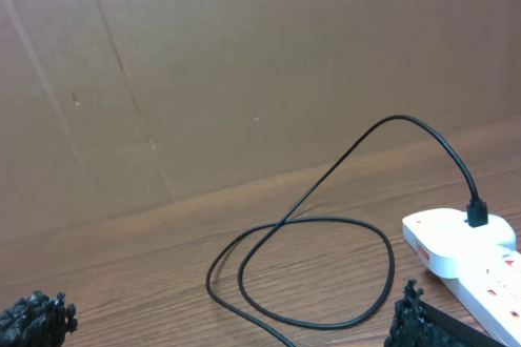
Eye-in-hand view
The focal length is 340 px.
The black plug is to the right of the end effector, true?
yes
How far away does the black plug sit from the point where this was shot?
approx. 298 mm
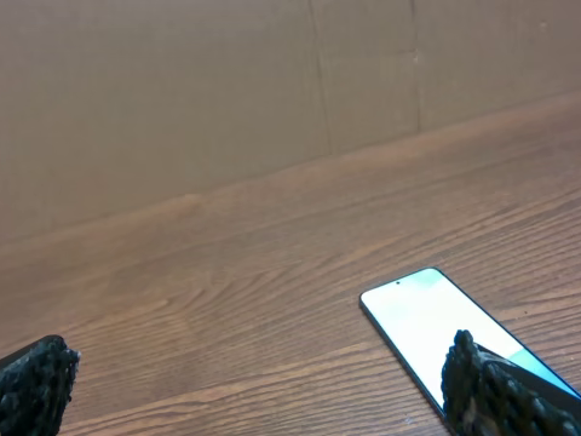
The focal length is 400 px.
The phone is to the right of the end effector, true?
yes
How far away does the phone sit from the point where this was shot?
approx. 309 mm
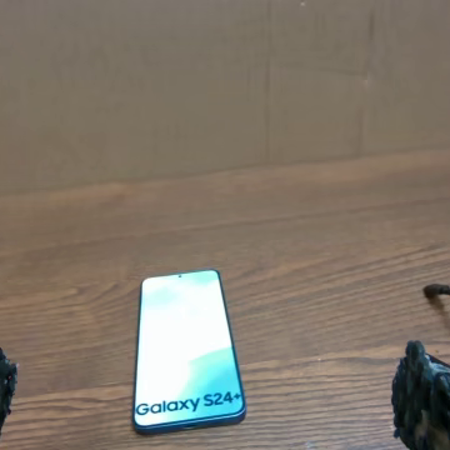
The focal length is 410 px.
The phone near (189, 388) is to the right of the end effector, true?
no
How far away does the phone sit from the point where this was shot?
approx. 278 mm
